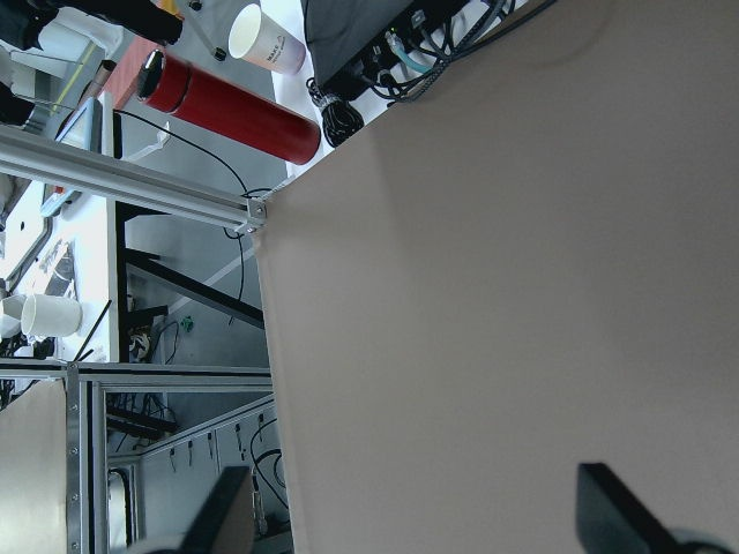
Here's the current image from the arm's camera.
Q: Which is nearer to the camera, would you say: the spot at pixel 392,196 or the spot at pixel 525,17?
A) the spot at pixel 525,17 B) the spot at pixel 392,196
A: A
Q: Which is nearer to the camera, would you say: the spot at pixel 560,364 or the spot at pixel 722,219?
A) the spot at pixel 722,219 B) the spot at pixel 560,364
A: A
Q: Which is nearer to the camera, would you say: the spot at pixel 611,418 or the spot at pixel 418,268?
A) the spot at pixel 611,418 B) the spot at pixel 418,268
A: A
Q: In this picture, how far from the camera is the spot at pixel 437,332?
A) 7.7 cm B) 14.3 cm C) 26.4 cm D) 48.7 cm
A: D
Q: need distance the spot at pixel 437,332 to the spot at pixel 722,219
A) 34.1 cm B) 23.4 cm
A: B
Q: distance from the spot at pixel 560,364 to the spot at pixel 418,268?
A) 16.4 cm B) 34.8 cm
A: A
